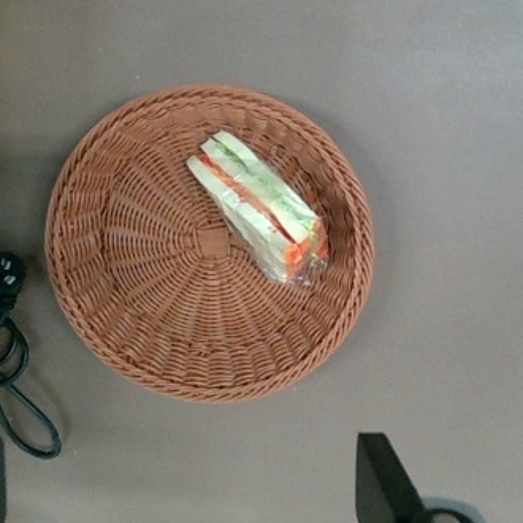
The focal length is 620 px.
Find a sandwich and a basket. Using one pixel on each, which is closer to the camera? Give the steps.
Sandwich: at (259, 206), depth ≈ 52.3 cm
Basket: at (138, 292), depth ≈ 59.6 cm
Compare the depths: 52.3 < 59.6
Answer: sandwich
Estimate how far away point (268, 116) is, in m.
0.534
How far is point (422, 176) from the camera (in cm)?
58.2
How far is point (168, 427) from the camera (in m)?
0.641
